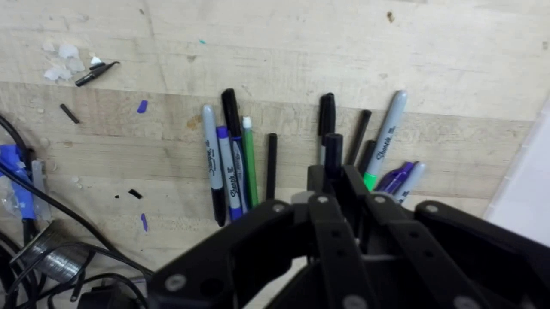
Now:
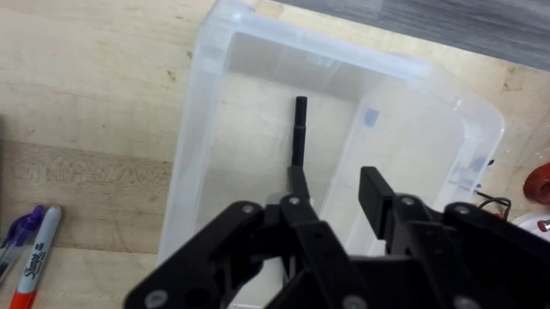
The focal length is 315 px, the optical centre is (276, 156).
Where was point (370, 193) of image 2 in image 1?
on the gripper
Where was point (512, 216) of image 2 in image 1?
out of view
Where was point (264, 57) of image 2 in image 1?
out of view
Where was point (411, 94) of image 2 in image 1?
out of view
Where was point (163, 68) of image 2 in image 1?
[540, 39]
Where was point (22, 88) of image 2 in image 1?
[426, 68]
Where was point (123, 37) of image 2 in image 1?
[517, 16]
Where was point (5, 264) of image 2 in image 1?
hidden
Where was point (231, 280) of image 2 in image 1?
on the gripper
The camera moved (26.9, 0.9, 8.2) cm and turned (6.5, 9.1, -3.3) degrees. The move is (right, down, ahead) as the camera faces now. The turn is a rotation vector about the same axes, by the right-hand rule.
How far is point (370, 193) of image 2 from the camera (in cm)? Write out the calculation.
Same point in image 1: it moves with the camera, so can't triangulate
Estimated depth ≈ 15.2 cm
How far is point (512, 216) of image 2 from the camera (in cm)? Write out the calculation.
Same point in image 1: out of view, so can't triangulate
Estimated depth ≈ 33.1 cm
